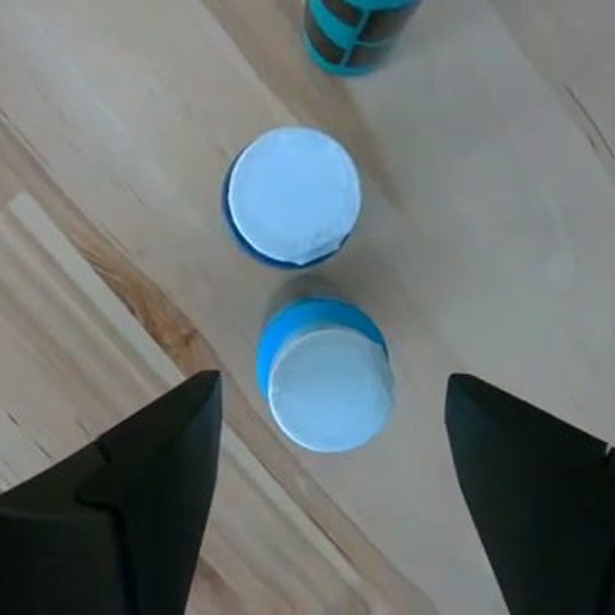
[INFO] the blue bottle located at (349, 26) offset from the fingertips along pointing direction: 8.0 centimeters
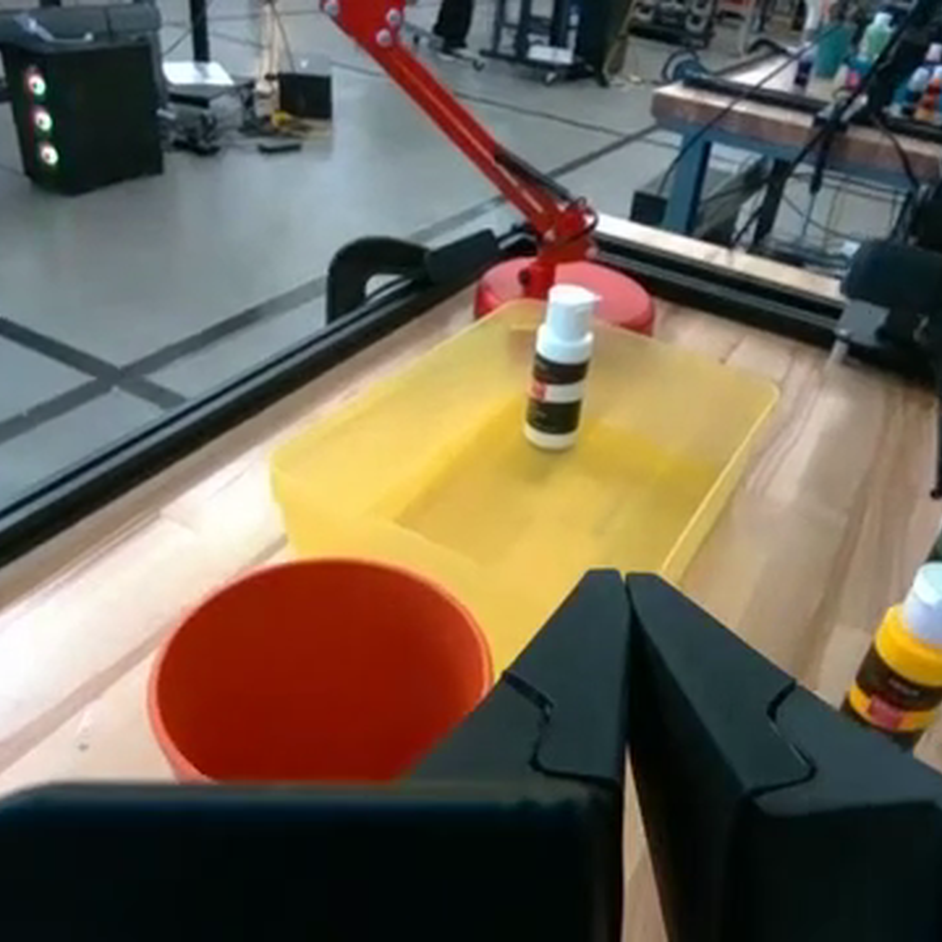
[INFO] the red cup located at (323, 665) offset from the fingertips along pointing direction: 13.4 centimeters
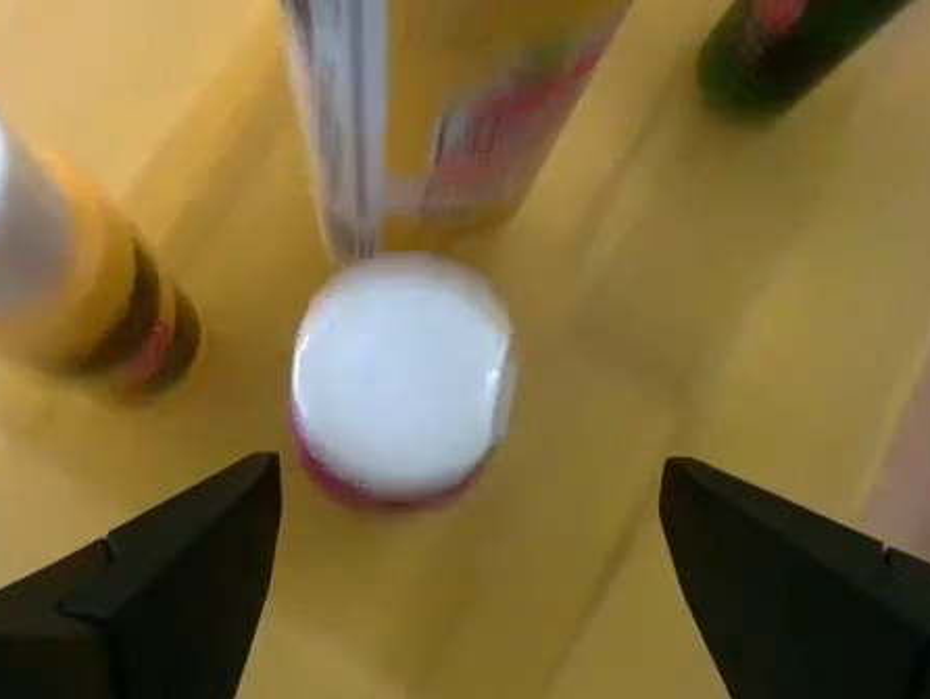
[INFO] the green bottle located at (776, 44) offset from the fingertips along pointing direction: 9.1 centimeters
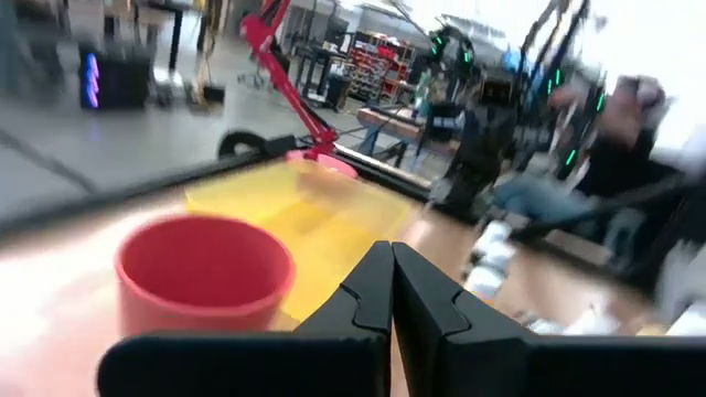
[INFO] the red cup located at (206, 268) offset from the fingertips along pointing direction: 10.4 centimeters
